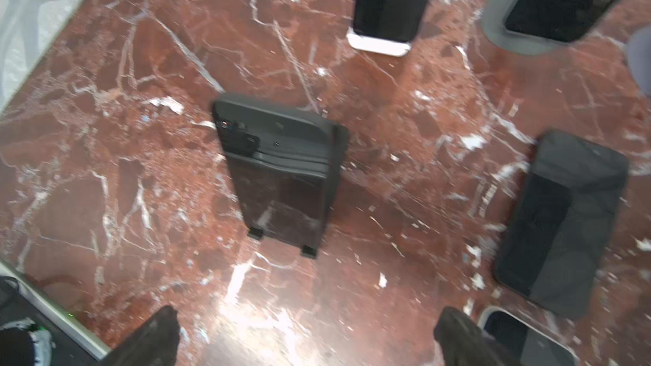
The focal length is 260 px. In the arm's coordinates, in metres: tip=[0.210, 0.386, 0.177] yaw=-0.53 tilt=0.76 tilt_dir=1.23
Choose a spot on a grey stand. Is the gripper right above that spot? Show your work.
Grey stand: pixel (522, 44)
Where the gripper would land: (331, 275)
Error right in the picture ~ 0.210 m
Error up in the picture ~ 0.218 m
Picture right, in the arm's axes = (cos(yaw), sin(yaw)) = (cos(-0.53), sin(-0.53)) = (0.863, -0.506)
Picture up, in the arm's axes = (-sin(yaw), cos(yaw)) = (0.506, 0.863)
Move = error right * picture right + error up * picture up = 0.210 * (0.863, -0.506) + 0.218 * (0.506, 0.863) = (0.292, 0.082) m
Target = tip + move = (0.210, 0.386) + (0.292, 0.082) = (0.502, 0.468) m
Length of the move = sqrt(0.292**2 + 0.082**2) = 0.303 m
Lined up (within 0.02 m)? 0.303 >= 0.02, so no
